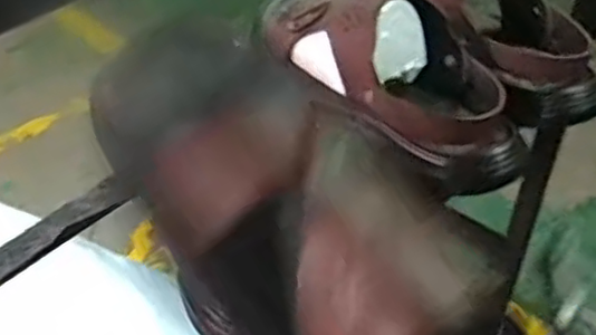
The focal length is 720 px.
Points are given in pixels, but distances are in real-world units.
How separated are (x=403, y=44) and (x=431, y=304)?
0.356 meters

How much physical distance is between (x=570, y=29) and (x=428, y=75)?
0.440 ft

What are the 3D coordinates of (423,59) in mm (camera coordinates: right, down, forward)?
(100, -88, 600)

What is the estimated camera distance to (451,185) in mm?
543

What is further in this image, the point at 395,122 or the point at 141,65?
the point at 395,122

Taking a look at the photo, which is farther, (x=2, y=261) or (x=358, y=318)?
(x=2, y=261)

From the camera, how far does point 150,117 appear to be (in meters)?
0.323

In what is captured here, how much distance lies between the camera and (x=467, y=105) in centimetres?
58.6

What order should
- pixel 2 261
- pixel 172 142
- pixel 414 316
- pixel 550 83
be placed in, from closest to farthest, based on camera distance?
pixel 414 316 → pixel 172 142 → pixel 2 261 → pixel 550 83

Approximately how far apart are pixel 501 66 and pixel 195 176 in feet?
1.224

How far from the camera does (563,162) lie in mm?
2489

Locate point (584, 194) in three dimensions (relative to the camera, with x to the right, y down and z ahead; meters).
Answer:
(0.908, 0.081, 2.482)

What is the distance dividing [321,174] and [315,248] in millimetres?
29

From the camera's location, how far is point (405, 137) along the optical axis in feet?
1.797

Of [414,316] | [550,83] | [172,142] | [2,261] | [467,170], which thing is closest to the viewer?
[414,316]

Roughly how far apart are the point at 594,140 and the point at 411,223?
239.4 centimetres

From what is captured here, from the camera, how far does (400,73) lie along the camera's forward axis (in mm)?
593

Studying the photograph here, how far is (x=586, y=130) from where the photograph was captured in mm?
2478

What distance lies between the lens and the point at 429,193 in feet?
1.785

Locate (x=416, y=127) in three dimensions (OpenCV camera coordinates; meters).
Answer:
(0.085, -0.030, 0.543)

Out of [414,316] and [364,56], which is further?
[364,56]

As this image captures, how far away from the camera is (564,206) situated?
8.195ft

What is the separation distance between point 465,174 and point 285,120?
25.9cm
